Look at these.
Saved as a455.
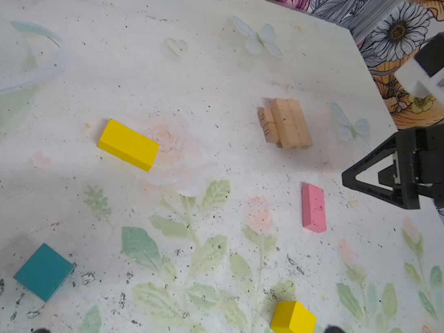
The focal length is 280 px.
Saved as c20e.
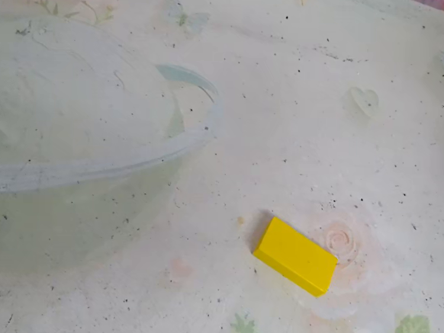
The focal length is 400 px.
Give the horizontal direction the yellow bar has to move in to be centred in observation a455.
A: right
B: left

A

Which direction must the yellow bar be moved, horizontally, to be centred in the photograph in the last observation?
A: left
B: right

A

